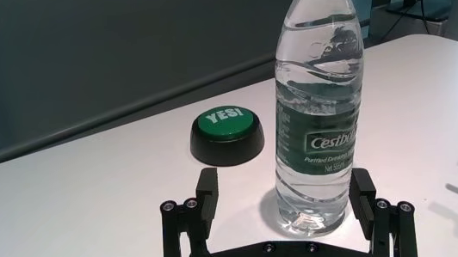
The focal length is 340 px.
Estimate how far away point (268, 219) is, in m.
0.30
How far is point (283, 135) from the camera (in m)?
0.25
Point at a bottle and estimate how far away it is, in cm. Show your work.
Location: (319, 48)
Edge pixels: (276, 89), (361, 89)
Apparent size = 361 − 276 = 85 px
Real size ≈ 5.8 cm
Distance from the camera = focal length × real size ÷ apparent size = 340 × 5.8 ÷ 85 = 23.2 cm
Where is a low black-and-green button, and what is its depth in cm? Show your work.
Location: (226, 133)
Edge pixels: (191, 135), (263, 135)
Apparent size = 263 − 191 = 72 px
Real size ≈ 7.8 cm
Distance from the camera = focal length × real size ÷ apparent size = 340 × 7.8 ÷ 72 = 36.8 cm
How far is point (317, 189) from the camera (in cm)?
25.5
